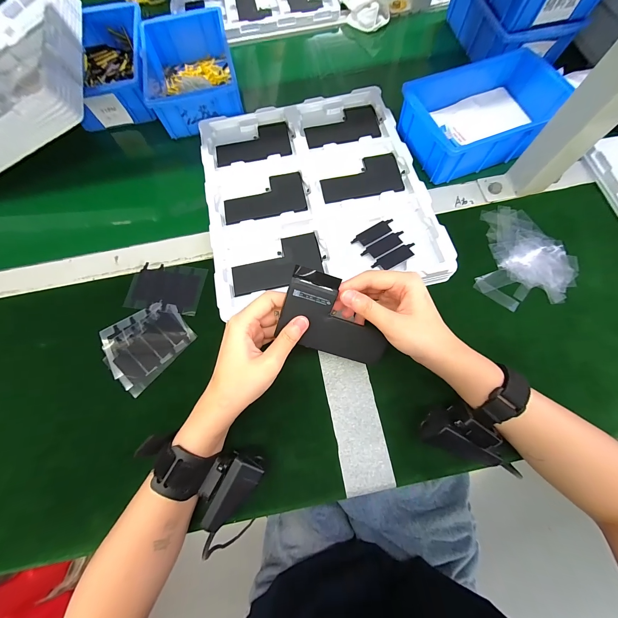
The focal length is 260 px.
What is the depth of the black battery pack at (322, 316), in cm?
24.7
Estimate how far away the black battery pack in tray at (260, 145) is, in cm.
38.1
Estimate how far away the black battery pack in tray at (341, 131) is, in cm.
38.2
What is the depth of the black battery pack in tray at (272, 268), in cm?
31.6
